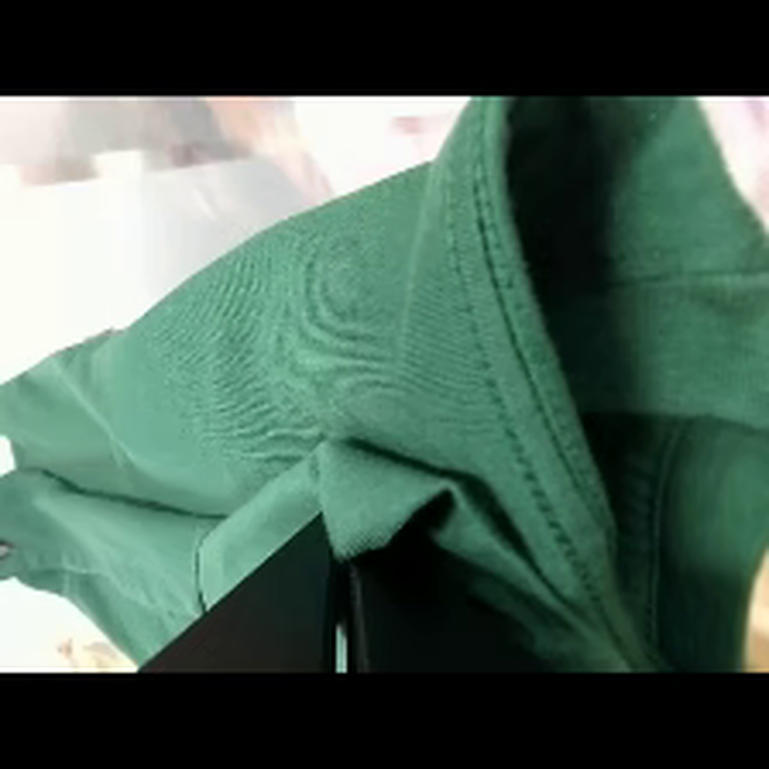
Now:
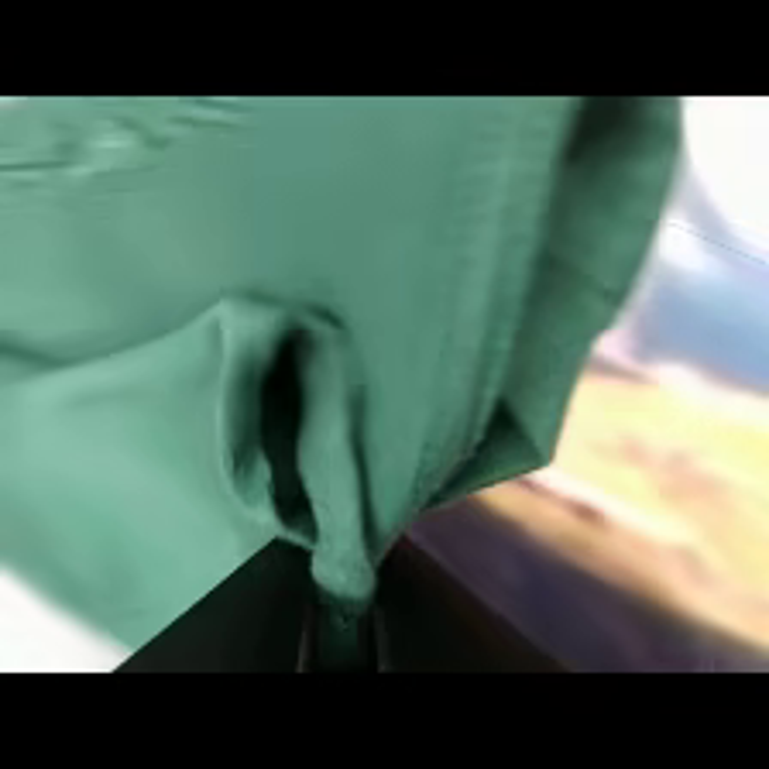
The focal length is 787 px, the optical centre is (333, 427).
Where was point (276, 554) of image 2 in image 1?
on the gripper
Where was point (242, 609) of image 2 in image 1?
on the gripper
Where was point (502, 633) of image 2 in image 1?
on the gripper
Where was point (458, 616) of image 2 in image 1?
on the gripper
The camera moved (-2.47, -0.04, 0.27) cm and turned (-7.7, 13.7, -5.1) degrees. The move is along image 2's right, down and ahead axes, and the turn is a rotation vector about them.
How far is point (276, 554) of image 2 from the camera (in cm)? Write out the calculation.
Same point in image 1: it moves with the camera, so can't triangulate
Estimated depth ≈ 13.8 cm
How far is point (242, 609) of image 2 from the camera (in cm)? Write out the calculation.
Same point in image 1: it moves with the camera, so can't triangulate
Estimated depth ≈ 11.5 cm
